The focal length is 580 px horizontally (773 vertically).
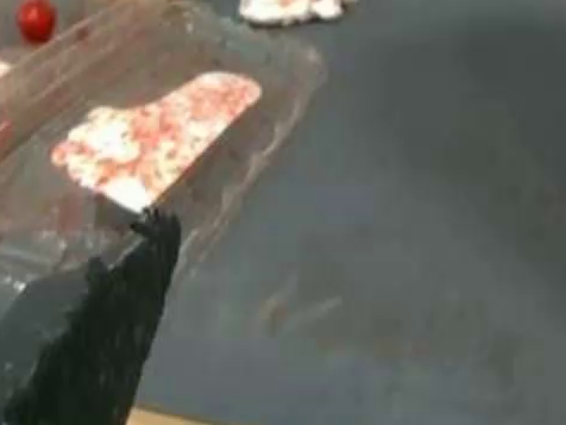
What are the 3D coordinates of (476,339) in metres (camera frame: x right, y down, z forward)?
(0.069, 0.034, 0.200)

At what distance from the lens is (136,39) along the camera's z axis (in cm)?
34.8

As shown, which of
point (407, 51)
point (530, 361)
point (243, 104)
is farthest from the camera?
point (407, 51)

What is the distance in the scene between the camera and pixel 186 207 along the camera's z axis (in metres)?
0.260

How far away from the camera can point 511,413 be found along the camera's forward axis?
7.02 inches

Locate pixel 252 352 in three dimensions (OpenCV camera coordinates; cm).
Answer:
(-1.0, 3.6, 20.5)

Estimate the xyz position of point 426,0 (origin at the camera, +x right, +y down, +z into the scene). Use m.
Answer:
(0.113, -0.127, 0.451)

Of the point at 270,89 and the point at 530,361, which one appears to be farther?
the point at 270,89

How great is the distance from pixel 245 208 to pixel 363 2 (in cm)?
23.4

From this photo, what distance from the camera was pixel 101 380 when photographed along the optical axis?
0.318 ft

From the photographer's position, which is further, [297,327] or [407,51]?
[407,51]

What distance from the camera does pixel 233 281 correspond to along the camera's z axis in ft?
0.757

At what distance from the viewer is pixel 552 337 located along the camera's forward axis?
7.80 inches

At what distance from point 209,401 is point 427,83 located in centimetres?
21.6

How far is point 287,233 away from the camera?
249mm

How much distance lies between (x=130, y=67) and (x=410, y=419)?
8.95 inches

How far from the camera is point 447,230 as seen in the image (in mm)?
245

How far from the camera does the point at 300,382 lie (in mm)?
194

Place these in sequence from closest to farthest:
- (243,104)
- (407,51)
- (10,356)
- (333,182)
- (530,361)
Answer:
(10,356)
(530,361)
(333,182)
(243,104)
(407,51)

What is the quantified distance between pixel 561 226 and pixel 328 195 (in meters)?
0.105

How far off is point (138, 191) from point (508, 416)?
0.516ft

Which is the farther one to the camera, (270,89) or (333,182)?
(270,89)

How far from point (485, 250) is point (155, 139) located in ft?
0.494
